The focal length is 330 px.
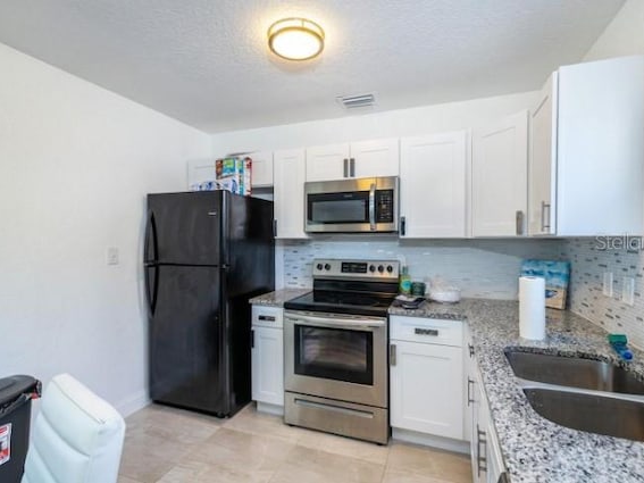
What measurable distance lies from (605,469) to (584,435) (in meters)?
0.13

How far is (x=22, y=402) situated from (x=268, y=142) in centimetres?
252

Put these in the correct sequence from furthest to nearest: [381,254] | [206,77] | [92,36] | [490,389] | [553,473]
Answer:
[381,254] > [206,77] > [92,36] > [490,389] > [553,473]

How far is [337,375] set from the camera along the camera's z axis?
2.23 m

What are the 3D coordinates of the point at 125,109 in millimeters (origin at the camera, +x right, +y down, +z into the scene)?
(-1503, -1009, 2542)

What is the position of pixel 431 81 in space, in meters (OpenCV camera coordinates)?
(0.74, -1.09, 2.24)

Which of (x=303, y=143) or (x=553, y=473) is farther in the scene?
(x=303, y=143)

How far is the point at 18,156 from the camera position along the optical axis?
1.91 meters

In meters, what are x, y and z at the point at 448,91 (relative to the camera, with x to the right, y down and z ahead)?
(0.92, -1.09, 2.40)

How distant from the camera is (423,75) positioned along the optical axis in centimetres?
216

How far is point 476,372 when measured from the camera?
1435 millimetres

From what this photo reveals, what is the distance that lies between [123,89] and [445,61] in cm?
221

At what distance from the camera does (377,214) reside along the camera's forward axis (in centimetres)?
242

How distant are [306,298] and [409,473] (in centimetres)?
127

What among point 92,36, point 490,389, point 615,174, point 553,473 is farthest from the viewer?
point 92,36

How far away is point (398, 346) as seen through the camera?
6.89ft

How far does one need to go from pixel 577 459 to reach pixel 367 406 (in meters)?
1.59

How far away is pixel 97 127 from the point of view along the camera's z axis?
7.67ft

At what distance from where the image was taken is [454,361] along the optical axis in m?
1.98

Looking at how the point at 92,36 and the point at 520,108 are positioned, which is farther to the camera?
the point at 520,108

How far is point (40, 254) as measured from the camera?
201 centimetres

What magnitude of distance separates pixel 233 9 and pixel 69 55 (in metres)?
1.15

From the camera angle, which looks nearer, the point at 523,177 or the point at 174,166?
the point at 523,177
